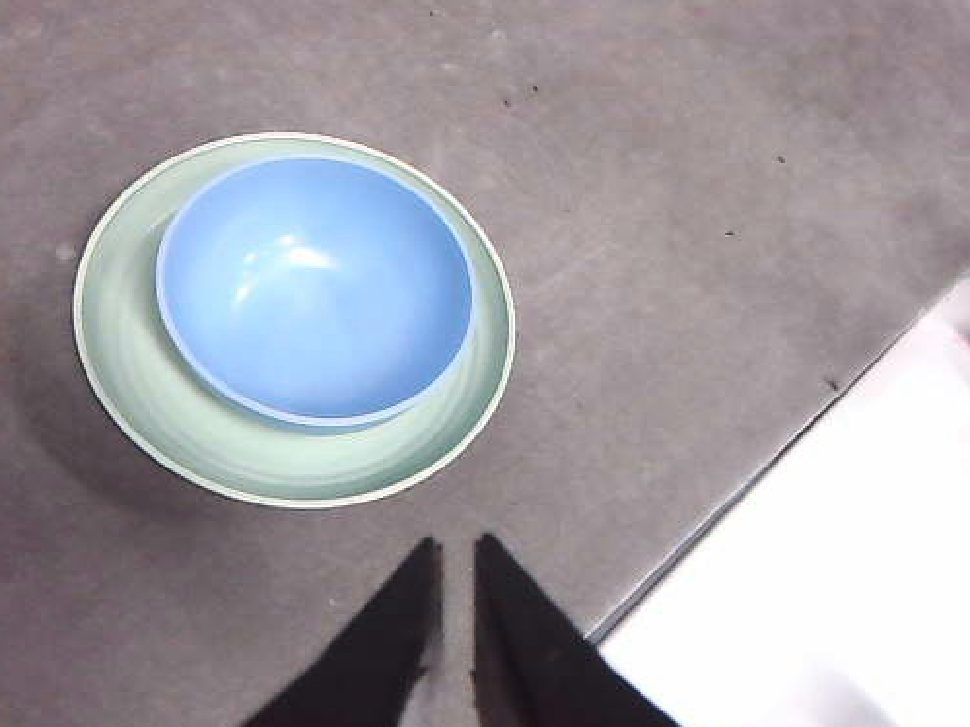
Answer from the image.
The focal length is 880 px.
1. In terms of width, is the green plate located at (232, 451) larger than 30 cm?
No
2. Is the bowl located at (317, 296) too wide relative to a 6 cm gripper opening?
Yes
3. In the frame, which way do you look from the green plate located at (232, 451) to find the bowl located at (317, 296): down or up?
Up
